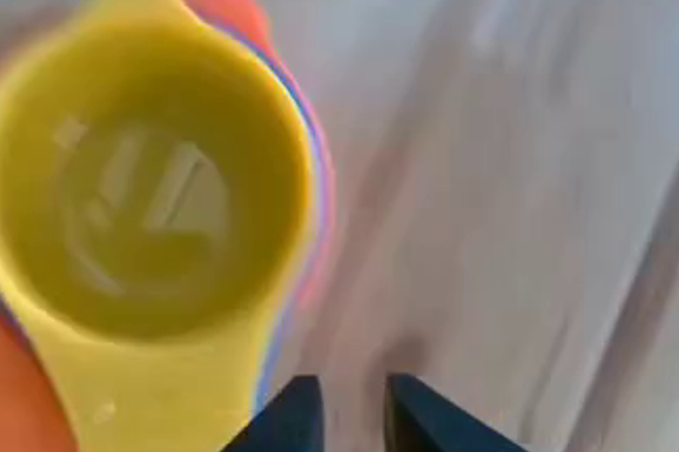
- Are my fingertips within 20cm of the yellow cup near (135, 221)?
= Yes.
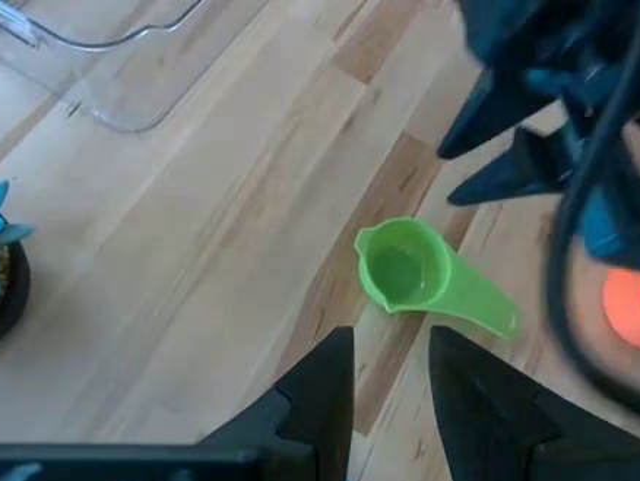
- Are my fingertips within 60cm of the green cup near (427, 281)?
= Yes.
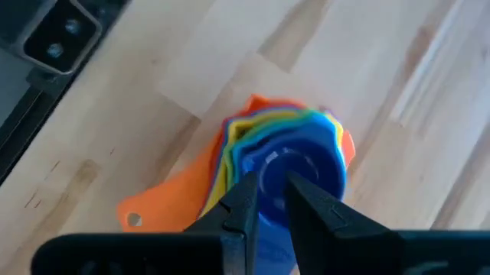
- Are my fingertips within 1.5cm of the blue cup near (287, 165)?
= No.
